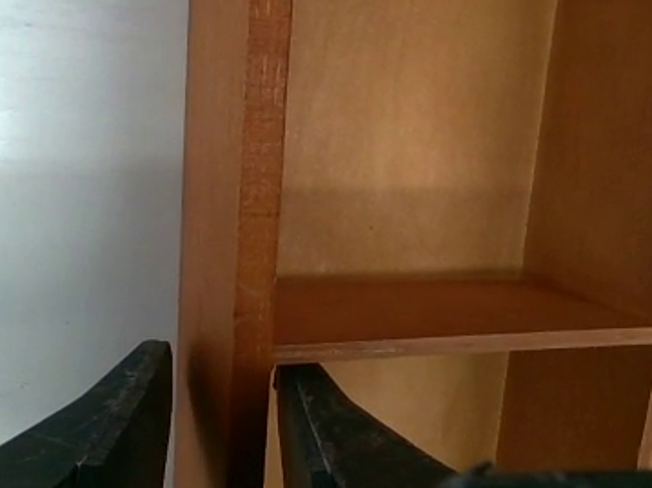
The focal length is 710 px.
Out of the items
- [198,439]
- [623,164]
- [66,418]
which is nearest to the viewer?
[66,418]

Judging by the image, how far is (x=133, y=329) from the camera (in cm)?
15.5

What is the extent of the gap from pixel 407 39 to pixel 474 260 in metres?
0.056

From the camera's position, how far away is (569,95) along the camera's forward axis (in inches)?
6.78

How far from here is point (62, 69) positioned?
141 millimetres

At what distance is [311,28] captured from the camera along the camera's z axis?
0.505 feet

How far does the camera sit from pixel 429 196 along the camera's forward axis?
6.78 inches

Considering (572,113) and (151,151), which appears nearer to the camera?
(151,151)

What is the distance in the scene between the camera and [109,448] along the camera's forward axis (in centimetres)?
8.4

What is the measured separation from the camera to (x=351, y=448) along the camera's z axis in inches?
3.41

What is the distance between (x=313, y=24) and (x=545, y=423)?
0.350 feet

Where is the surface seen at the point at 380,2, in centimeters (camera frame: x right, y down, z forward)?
(1.1, -5.2, 15.9)

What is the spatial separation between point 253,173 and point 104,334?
6.9 cm

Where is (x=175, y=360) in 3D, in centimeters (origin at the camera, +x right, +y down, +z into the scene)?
(-3.5, 2.7, 15.9)

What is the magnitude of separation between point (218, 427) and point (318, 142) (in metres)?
0.071

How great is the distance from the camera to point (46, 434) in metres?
0.089

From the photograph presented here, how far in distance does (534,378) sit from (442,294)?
0.116 feet

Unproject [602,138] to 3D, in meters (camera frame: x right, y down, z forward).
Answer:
(0.060, -0.023, 0.163)

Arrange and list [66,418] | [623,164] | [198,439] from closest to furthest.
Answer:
[66,418] < [198,439] < [623,164]

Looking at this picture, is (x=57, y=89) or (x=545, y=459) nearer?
(x=57, y=89)

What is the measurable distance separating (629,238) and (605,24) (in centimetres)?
4.8

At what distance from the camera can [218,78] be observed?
0.392ft

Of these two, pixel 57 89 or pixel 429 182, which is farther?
pixel 429 182
